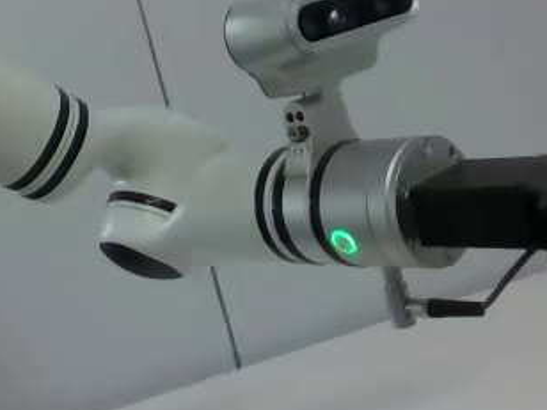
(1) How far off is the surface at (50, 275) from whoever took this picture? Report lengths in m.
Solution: 0.870 metres.
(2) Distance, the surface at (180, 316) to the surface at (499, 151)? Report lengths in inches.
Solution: 12.5 inches.
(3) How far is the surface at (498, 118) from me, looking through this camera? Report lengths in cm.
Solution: 96.1 centimetres.
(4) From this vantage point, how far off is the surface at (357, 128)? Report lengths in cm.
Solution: 93.1 centimetres.
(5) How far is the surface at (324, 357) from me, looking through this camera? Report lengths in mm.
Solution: 869 millimetres.
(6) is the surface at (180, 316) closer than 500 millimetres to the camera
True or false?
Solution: False.
